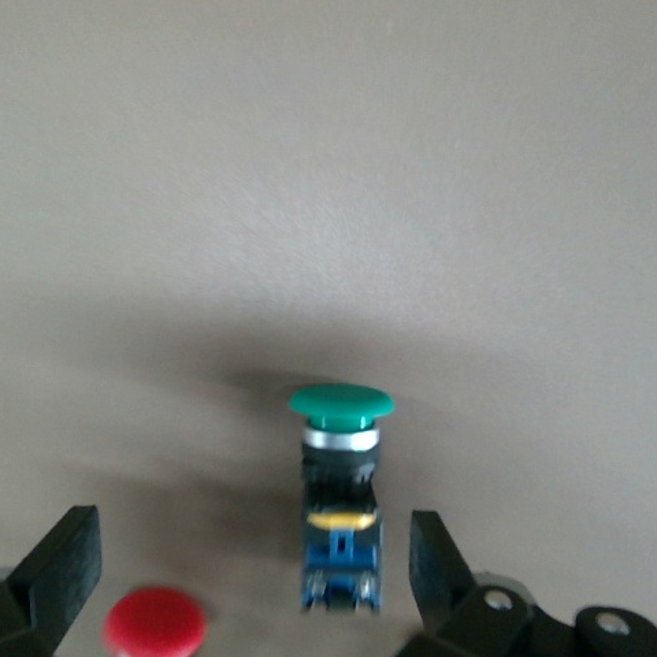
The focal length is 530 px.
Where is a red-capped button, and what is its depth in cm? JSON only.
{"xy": [156, 624], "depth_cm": 20.5}
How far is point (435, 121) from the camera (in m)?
0.208
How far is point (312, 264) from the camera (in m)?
0.213
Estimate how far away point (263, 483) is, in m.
0.220
